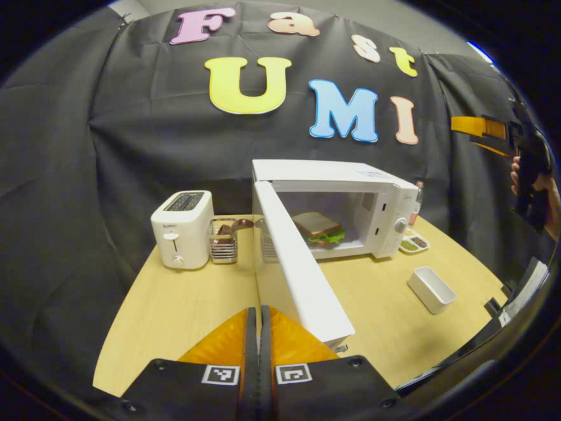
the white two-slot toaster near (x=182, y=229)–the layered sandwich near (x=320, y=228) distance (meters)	0.388
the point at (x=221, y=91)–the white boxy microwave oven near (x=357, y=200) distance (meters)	0.665
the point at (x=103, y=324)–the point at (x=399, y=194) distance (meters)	1.239
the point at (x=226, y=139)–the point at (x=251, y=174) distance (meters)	0.188
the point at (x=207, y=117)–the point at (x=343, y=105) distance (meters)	0.579
